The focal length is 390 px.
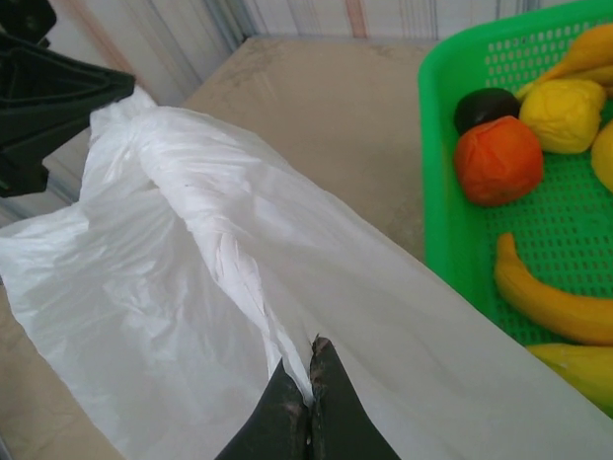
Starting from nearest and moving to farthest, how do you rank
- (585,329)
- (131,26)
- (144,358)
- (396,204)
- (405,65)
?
(144,358)
(585,329)
(396,204)
(405,65)
(131,26)

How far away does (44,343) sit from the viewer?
0.17m

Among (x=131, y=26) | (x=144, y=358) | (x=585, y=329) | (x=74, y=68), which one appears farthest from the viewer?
(x=131, y=26)

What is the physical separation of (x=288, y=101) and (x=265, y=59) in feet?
0.53

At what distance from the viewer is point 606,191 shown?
33.9cm

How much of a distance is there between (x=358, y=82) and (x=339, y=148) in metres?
0.14

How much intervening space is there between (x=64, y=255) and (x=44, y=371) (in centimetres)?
37.7

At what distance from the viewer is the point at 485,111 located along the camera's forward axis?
1.232 feet

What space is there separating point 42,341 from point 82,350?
0.059 feet

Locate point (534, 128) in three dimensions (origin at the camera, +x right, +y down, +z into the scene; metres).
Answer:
(0.210, -0.093, 0.355)

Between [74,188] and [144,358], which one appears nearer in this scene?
[144,358]

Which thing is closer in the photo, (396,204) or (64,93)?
(64,93)

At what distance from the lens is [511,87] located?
40.7 centimetres

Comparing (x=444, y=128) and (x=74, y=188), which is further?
(x=74, y=188)

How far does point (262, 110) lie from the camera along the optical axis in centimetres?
61.3

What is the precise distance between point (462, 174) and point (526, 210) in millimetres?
71

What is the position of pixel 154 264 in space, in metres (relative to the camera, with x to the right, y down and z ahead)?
(-0.069, 0.015, 0.176)

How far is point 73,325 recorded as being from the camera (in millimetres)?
169

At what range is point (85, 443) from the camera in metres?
0.38

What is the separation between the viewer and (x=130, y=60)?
694 mm

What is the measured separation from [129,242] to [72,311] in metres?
0.04

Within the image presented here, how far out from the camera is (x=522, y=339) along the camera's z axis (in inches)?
11.63

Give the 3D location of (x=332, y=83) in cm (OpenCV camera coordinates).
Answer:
(3.9, -22.4, 59.1)
